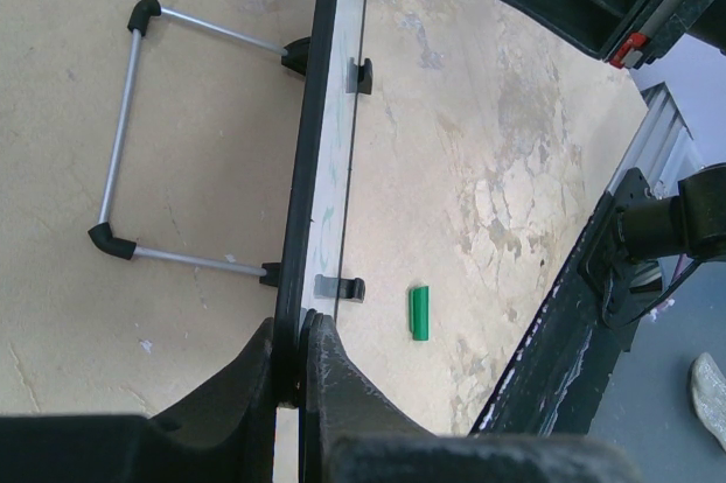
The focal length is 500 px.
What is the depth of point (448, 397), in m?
0.389
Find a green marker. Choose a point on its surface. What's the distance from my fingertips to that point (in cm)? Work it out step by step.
Where the fingertips would meet: at (299, 328), depth ≈ 14.8 cm
Green marker: at (419, 293), depth ≈ 38.4 cm
Ahead = object depth − fingertip depth = 38.4 − 14.8 = 23.6 cm
Right of the fingertips ≈ 7.9 cm
Down from the fingertips ≈ 1.4 cm
Distance = √(ahead² + right² + down²) = √(23.6² + 7.9² + 1.4²) = 24.9 cm
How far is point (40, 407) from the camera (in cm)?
24.2
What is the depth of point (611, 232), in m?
0.546
